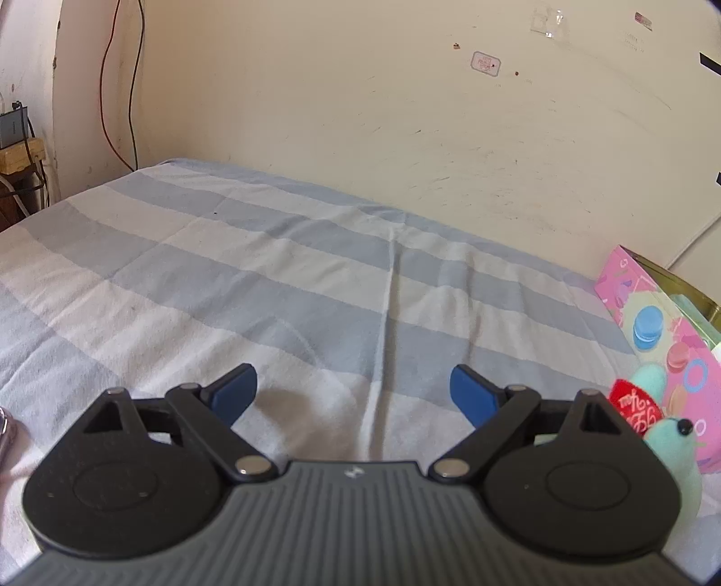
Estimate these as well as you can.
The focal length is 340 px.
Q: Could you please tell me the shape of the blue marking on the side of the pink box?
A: Roughly round
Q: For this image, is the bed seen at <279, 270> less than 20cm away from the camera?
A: no
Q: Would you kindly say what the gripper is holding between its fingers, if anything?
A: Nothing, it's empty
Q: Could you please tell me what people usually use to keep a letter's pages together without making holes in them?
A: A paper clip
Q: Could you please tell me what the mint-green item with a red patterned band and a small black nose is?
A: A stuffed toy animal
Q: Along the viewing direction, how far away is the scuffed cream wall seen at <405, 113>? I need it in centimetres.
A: 36.6cm
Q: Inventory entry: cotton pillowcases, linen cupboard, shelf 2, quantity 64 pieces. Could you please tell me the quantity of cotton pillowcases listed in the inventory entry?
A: The entry lists 64 pieces.
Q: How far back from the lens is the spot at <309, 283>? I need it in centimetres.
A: 24.3cm
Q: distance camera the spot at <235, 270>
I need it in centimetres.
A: 23.8cm
